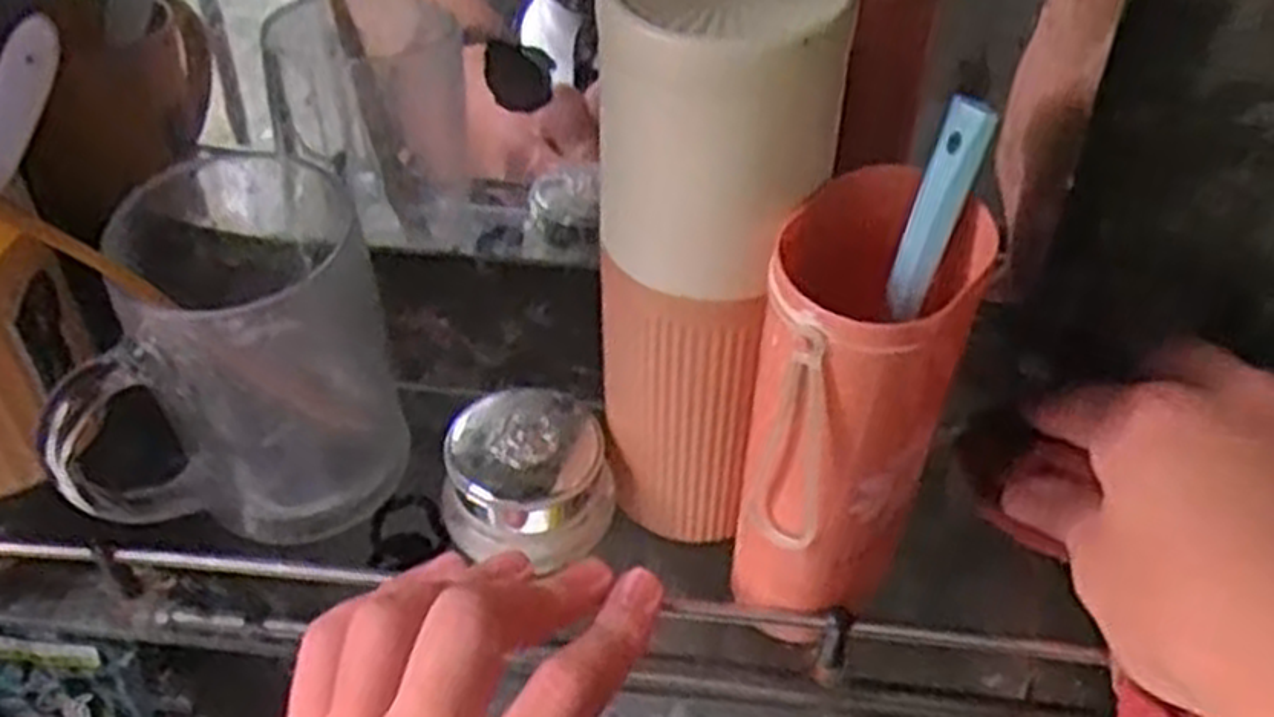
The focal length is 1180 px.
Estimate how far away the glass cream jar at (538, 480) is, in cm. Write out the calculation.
Edges: (537, 388), (538, 574)
Actual size ~ 6.3 cm
Apparent size = sqrt((538 - 537)**2 + (574 - 388)**2) = 186 px
Depth = focal length * actual size / apparent size = 1180 * 6.3 / 186 = 40.0 cm
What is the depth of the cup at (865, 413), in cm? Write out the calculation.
Edges: (917, 167), (762, 608)
Actual size ~ 13.5 cm
Apparent size = sqrt((917 - 762)**2 + (608 - 167)**2) = 467 px
Depth = focal length * actual size / apparent size = 1180 * 13.5 / 467 = 34.1 cm
